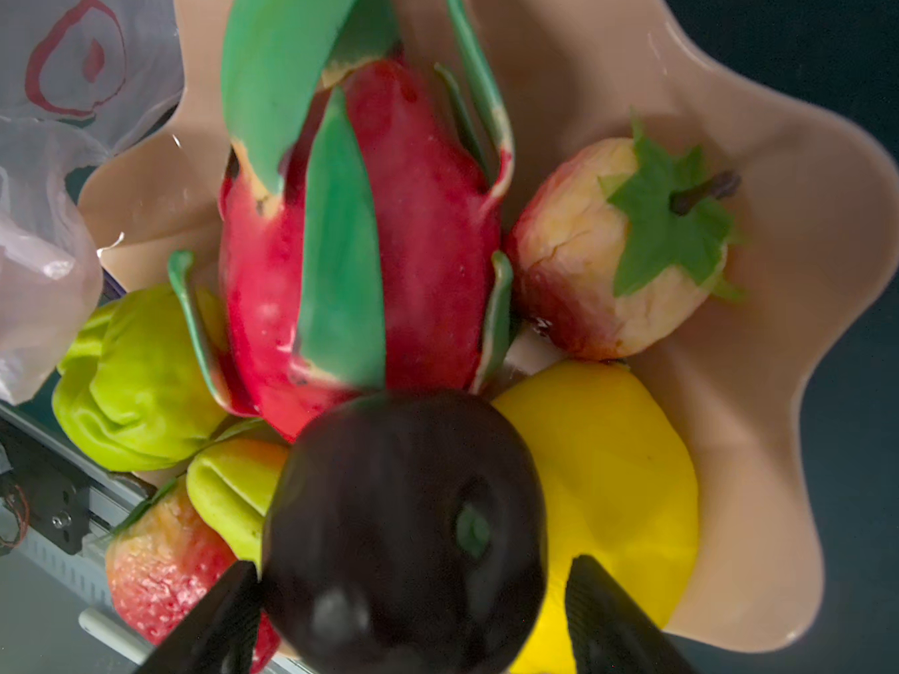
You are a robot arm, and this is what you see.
Would cropping away the right half of this picture keep the part of the bowl at column 593, row 54 in view? Format: JSON -> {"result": "no"}
If the bowl at column 593, row 54 had to be moved to sit on the centre marker, should it go right or left? Format: JSON -> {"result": "left"}
